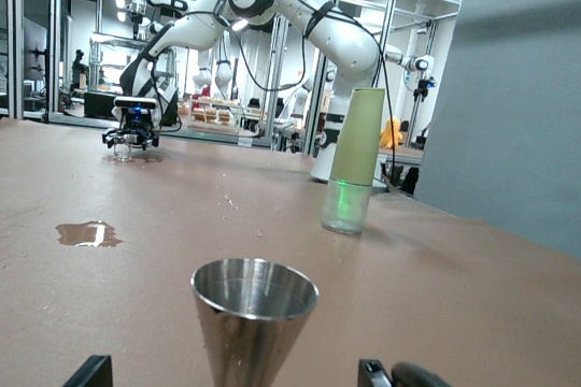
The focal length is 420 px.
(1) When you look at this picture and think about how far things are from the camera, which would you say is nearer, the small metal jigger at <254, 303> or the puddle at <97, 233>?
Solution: The small metal jigger.
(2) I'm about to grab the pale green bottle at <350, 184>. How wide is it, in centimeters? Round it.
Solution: 7 centimeters.
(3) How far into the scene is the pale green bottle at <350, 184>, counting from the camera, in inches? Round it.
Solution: 27 inches.
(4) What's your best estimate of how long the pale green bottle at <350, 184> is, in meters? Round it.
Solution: 0.23 meters.
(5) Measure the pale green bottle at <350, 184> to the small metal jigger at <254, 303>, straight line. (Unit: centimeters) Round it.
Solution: 53 centimeters.
